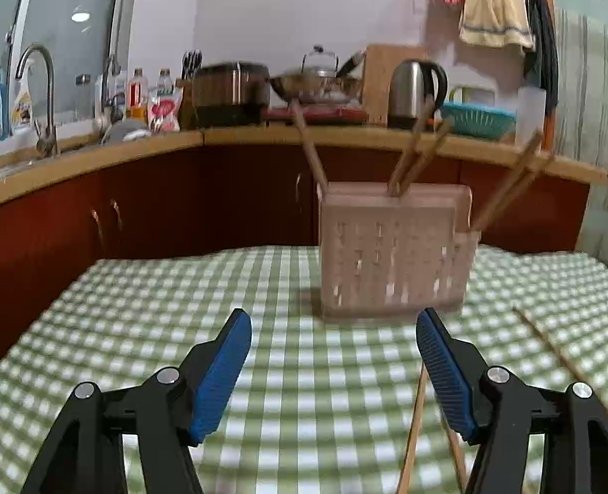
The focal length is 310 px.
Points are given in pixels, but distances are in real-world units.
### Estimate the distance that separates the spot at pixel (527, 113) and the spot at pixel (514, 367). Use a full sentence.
The distance from the spot at pixel (527, 113) to the spot at pixel (514, 367) is 92 cm.

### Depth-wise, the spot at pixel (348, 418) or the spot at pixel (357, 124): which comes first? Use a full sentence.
Out of the spot at pixel (348, 418) and the spot at pixel (357, 124), closest to the camera is the spot at pixel (348, 418).

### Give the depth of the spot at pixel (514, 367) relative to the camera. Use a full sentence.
From the lens, the spot at pixel (514, 367) is about 25 cm away.

